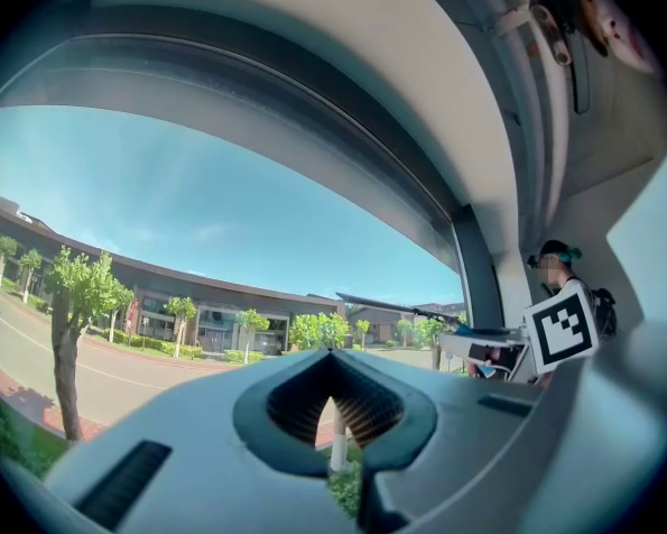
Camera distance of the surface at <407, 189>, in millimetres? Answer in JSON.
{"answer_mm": 606}
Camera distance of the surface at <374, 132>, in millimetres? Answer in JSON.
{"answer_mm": 406}
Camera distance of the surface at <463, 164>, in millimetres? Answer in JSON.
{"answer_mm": 496}
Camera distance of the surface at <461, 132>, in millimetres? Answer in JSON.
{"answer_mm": 383}
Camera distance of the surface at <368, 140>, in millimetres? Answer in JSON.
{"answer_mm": 428}
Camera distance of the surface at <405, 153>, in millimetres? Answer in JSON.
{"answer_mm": 471}
